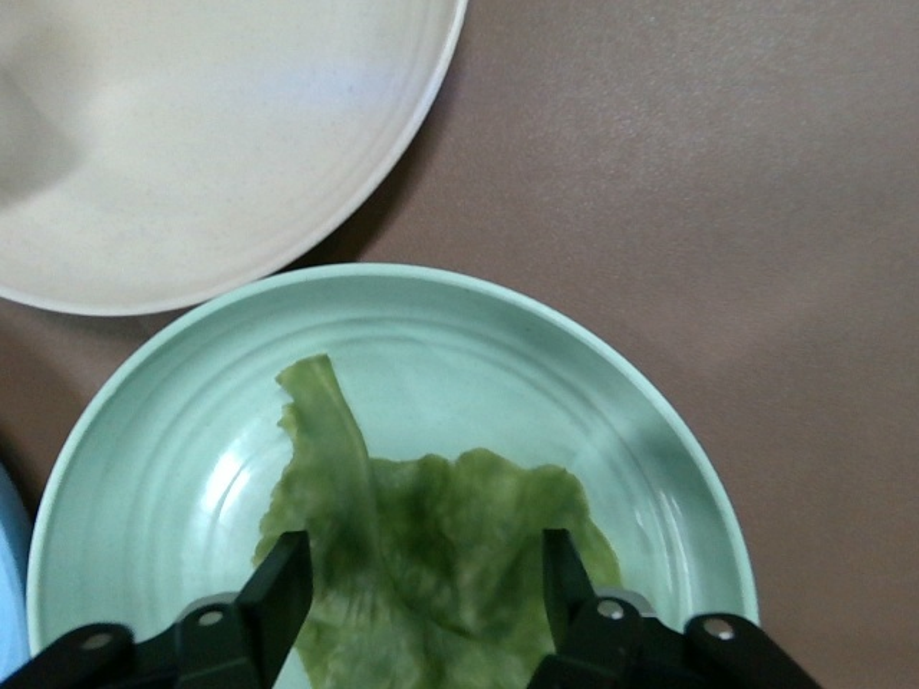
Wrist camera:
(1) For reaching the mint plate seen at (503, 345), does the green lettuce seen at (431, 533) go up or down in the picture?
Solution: up
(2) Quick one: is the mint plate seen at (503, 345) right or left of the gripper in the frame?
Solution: right
